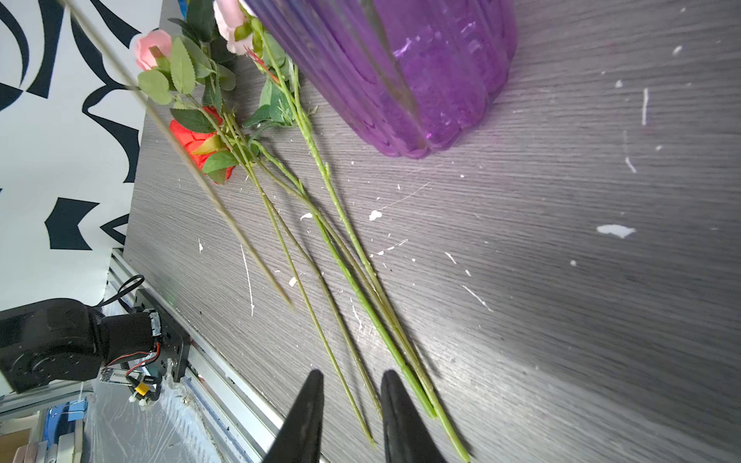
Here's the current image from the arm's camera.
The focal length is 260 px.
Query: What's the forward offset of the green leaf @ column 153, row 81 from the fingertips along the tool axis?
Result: About 29.2 cm along the axis.
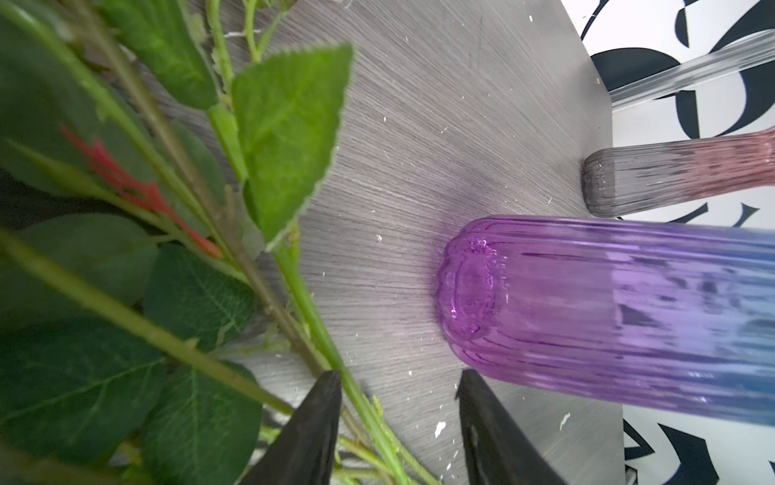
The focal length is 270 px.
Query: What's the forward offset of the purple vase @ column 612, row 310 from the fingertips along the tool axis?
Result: About 3.2 cm along the axis.
